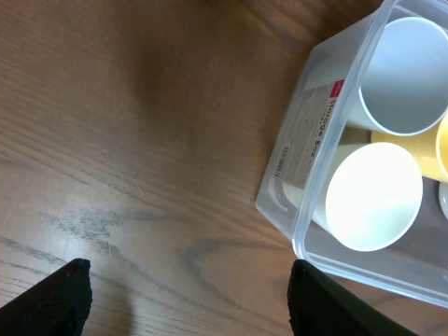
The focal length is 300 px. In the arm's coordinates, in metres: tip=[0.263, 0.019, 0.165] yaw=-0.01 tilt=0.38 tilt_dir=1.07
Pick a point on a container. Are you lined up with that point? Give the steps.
Container: pixel (295, 177)
Going straight down, the gripper lands at: (145, 184)
Error right in the image ≈ 0.103 m
Error up in the image ≈ 0.014 m
Image right, in the arm's axes = (cos(yaw), sin(yaw)) = (cos(-0.01), sin(-0.01)) = (1.000, -0.010)
Image up, in the arm's axes = (-sin(yaw), cos(yaw)) = (0.010, 1.000)
Move = error right × image right + error up × image up = 0.103 × (1.000, -0.010) + 0.014 × (0.010, 1.000) = (0.103, 0.013) m
New position = tip + move = (0.263, 0.019) + (0.103, 0.013) = (0.366, 0.032) m
Length of the move = √(0.103² + 0.013²) = 0.104 m
Lined up (within 0.02 m)? 0.104 ≥ 0.02, so no
